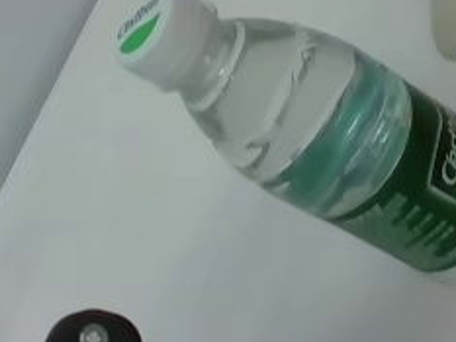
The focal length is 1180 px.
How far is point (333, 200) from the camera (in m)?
0.41
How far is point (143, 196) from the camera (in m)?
0.70
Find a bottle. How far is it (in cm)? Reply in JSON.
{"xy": [302, 114], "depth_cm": 39.0}
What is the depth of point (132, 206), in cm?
70.3
